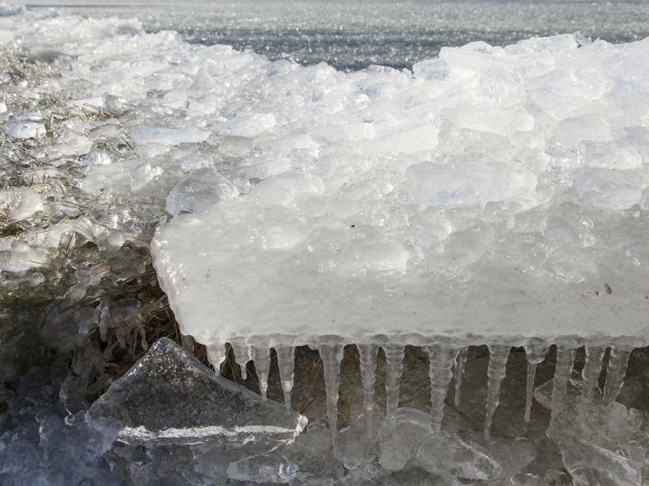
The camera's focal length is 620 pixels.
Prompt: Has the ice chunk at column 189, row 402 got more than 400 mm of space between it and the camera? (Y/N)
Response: Y

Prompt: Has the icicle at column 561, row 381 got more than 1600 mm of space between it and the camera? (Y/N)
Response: N

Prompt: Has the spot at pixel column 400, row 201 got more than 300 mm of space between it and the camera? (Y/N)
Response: Y

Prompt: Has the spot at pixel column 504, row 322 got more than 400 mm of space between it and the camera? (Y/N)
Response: Y

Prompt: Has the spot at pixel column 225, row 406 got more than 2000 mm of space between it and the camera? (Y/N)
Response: N

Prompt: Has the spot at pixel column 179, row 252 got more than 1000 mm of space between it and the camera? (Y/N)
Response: N

